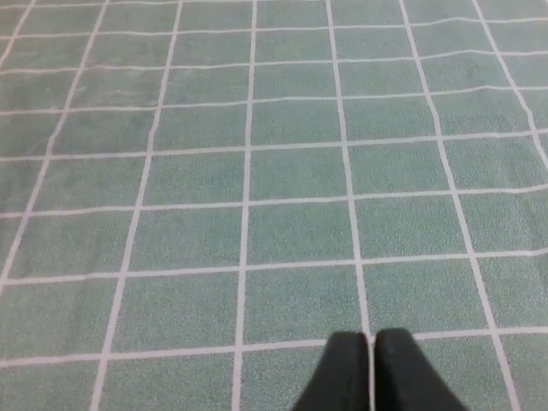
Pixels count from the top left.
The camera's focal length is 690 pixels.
Question: Does the camera see the surface at (76, 42) from a shorter distance than the surface at (497, 400)?
[a] Yes [b] No
Answer: [b]

Question: camera to the surface at (123, 314) distance pls
[a] 28 cm [b] 5 cm [c] 8 cm [d] 15 cm
Answer: [a]

Question: Is the surface at (132, 221) nearer the camera than the surface at (102, 135) is?
[a] No [b] Yes
Answer: [b]

Question: What's the camera's distance to the surface at (156, 311)?
[a] 8 cm [b] 15 cm [c] 28 cm
Answer: [c]

Question: Quick one: depth of the surface at (171, 353)?
[a] 53 cm [b] 13 cm [c] 26 cm [d] 107 cm
Answer: [c]

